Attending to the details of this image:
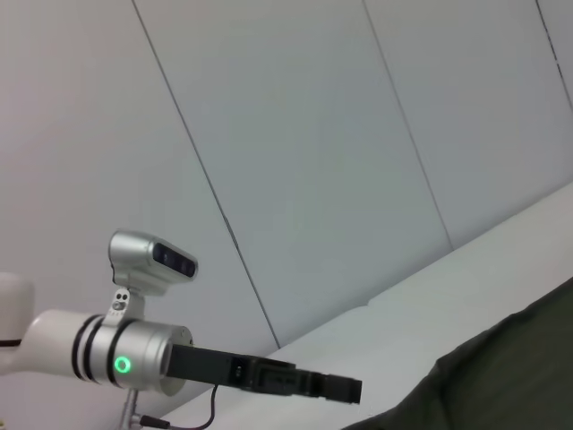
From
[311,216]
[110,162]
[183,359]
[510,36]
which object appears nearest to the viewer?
[183,359]

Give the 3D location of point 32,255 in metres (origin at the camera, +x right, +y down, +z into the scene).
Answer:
(-0.364, 0.054, 0.771)

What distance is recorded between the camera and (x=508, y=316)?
0.628 metres

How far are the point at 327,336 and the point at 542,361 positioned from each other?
36.7 centimetres

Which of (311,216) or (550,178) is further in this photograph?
(550,178)

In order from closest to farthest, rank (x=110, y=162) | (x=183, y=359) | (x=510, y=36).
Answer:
(x=183, y=359) → (x=110, y=162) → (x=510, y=36)

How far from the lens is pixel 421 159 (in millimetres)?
1001

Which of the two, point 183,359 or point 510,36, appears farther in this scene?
point 510,36

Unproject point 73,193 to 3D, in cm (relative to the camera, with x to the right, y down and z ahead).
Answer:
(-31.4, -3.5, 79.0)

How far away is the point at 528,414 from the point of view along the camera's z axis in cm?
45.8

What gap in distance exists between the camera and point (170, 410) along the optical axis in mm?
826

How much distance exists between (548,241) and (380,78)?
391 millimetres

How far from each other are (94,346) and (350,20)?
2.375ft

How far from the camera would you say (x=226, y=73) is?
0.868 metres

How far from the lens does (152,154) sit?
82.9 cm

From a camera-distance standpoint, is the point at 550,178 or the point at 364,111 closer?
the point at 364,111

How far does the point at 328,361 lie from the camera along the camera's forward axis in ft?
2.451

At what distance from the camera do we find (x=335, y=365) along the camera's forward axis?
2.376 ft

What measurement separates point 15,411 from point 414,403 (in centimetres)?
55.8

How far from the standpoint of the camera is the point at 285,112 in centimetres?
90.4

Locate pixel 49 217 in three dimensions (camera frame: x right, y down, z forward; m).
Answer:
(-0.344, 0.000, 0.778)

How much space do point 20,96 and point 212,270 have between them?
37.1 cm

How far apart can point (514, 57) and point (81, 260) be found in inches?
34.45
